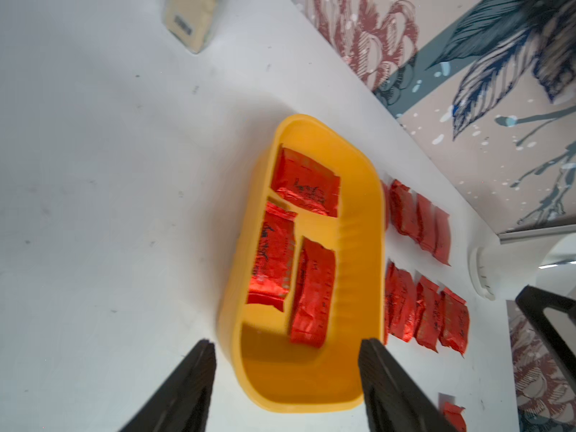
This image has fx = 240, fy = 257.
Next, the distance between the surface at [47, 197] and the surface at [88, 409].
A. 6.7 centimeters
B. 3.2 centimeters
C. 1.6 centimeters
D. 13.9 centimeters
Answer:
D
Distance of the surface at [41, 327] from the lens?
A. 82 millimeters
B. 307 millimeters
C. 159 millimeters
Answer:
C
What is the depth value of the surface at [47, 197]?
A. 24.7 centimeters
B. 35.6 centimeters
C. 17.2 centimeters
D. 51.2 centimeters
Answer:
C
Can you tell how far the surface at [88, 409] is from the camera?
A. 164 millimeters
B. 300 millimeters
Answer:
A
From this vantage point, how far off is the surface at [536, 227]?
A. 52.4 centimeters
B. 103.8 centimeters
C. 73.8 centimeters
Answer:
C
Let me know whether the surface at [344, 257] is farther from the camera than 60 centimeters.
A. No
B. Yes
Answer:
A
